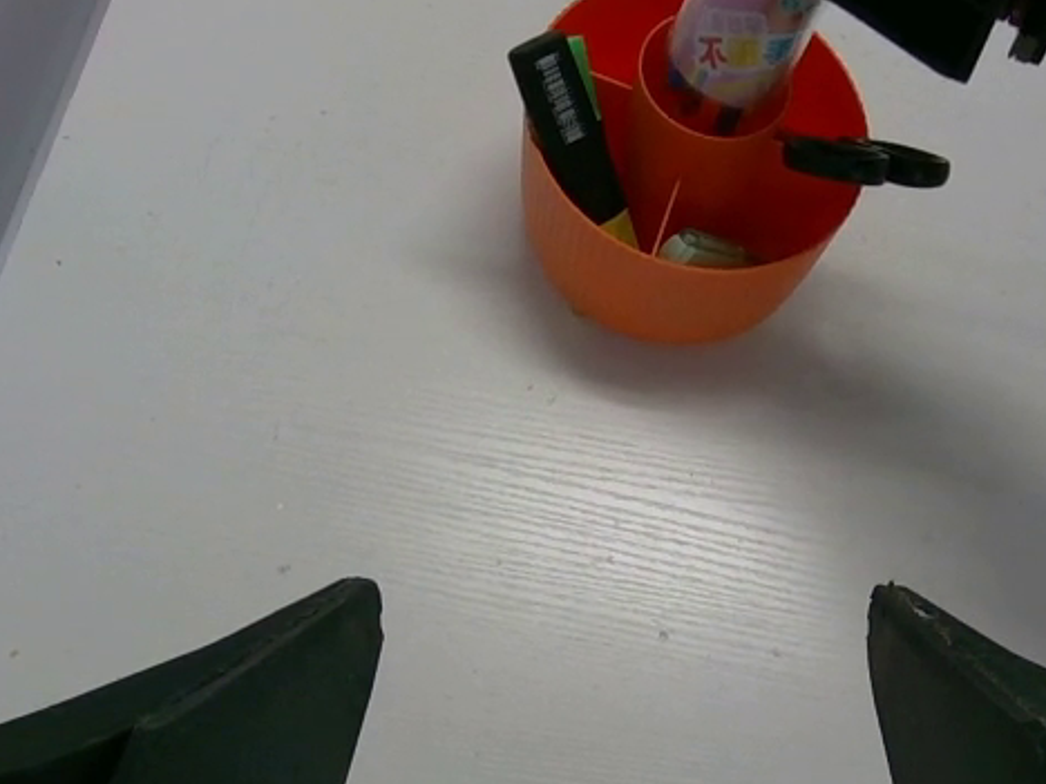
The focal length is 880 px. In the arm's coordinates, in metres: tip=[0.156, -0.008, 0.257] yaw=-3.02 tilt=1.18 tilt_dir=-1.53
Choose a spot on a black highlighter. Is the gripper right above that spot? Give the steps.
Black highlighter: at (566, 108)
Spot straight below the gripper: (527, 697)
Gap right in the picture ≈ -0.002 m
Gap up in the picture ≈ 0.214 m
Picture right, in the arm's axes = (cos(yaw), sin(yaw)) = (cos(-3.02), sin(-3.02)) = (-0.993, -0.121)
Picture up, in the arm's axes = (-sin(yaw), cos(yaw)) = (0.121, -0.993)
Move = gap right × picture right + gap up × picture up = -0.002 × (-0.993, -0.121) + 0.214 × (0.121, -0.993) = (0.028, -0.212) m
Goal = tip + move = (0.156, -0.008) + (0.028, -0.212) = (0.184, -0.220) m
Length of the move = √(0.028² + (-0.212)²) = 0.214 m
Lined up (within 0.02 m)? 0.214 ≥ 0.02, so no
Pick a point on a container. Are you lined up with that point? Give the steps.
Container: at (680, 271)
Spot straight below the gripper: (527, 697)
Gap right in the picture ≈ 0.045 m
Gap up in the picture ≈ 0.158 m
Picture right, in the arm's axes = (cos(yaw), sin(yaw)) = (cos(-3.02), sin(-3.02)) = (-0.993, -0.121)
Picture up, in the arm's axes = (-sin(yaw), cos(yaw)) = (0.121, -0.993)
Move = gap right × picture right + gap up × picture up = 0.045 × (-0.993, -0.121) + 0.158 × (0.121, -0.993) = (-0.026, -0.162) m
Goal = tip + move = (0.156, -0.008) + (-0.026, -0.162) = (0.130, -0.170) m
Length of the move = √((-0.026)² + (-0.162)²) = 0.164 m
Lined up (within 0.02 m)? 0.164 ≥ 0.02, so no
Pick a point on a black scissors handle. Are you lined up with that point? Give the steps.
Black scissors handle: at (870, 161)
Spot straight below the gripper: (527, 697)
Gap right in the picture ≈ 0.111 m
Gap up in the picture ≈ 0.190 m
Picture right, in the arm's axes = (cos(yaw), sin(yaw)) = (cos(-3.02), sin(-3.02)) = (-0.993, -0.121)
Picture up, in the arm's axes = (-sin(yaw), cos(yaw)) = (0.121, -0.993)
Move = gap right × picture right + gap up × picture up = 0.111 × (-0.993, -0.121) + 0.190 × (0.121, -0.993) = (-0.087, -0.202) m
Goal = tip + move = (0.156, -0.008) + (-0.087, -0.202) = (0.069, -0.210) m
Length of the move = √((-0.087)² + (-0.202)²) = 0.220 m
Lined up (within 0.02 m)? 0.220 ≥ 0.02, so no
